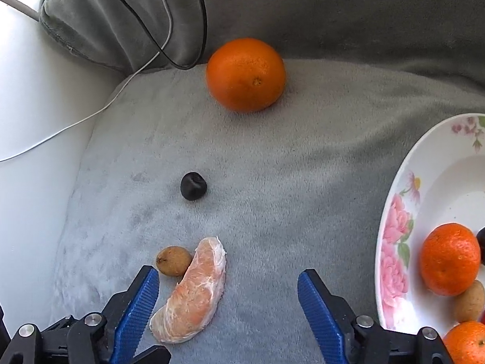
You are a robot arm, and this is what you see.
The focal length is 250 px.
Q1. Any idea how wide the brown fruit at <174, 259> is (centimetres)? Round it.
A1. Approximately 3cm.

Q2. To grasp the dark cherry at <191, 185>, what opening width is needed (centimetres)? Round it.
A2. It measures about 2cm.

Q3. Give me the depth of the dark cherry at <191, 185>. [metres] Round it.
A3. 0.20m.

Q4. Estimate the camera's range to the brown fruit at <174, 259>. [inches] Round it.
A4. 7in.

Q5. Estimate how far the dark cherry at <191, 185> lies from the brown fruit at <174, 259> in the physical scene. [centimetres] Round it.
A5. Somewhere around 6cm.

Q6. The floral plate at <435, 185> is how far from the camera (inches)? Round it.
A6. It's roughly 4in from the lens.

